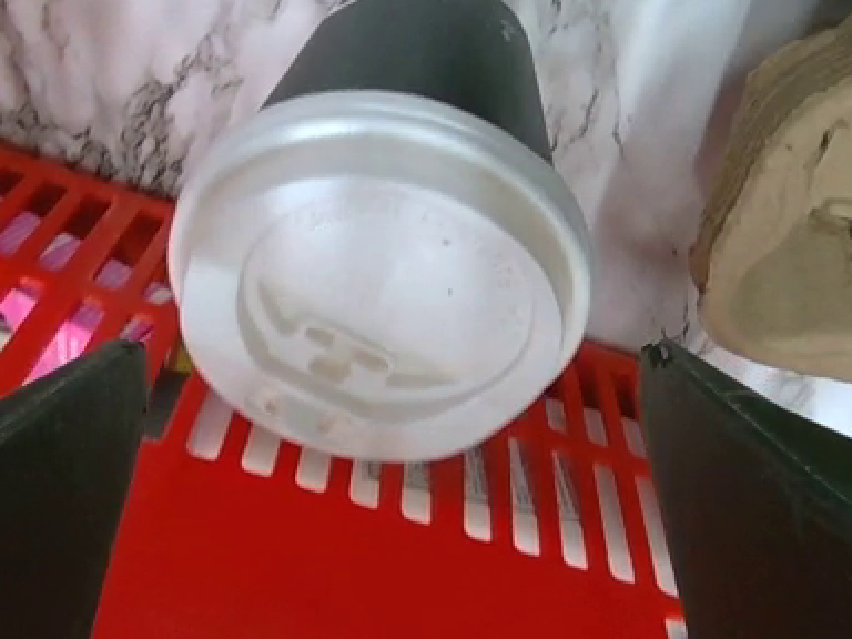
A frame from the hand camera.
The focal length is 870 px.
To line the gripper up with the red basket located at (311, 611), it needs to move 2.1 cm to the left.
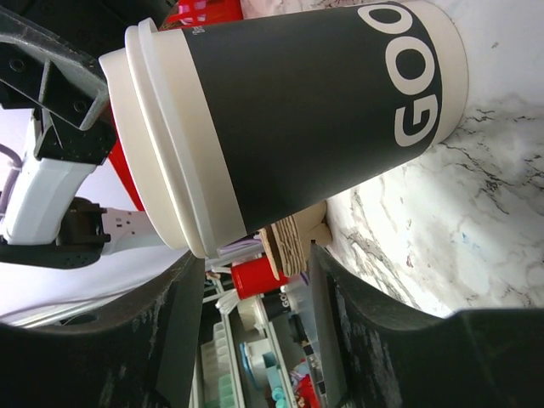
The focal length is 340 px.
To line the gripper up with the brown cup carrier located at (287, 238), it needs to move 2.0 cm to the right.
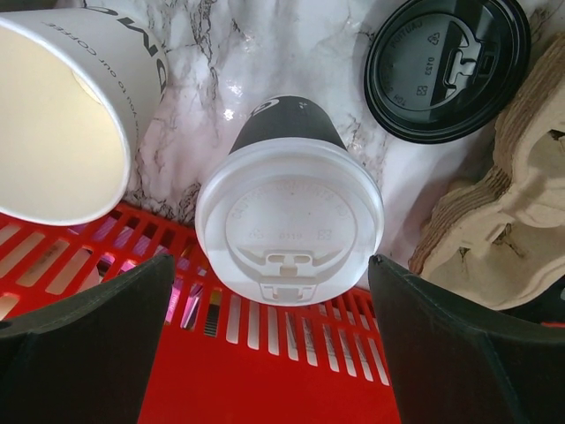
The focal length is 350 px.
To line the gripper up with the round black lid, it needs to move 10.7 cm to the right.
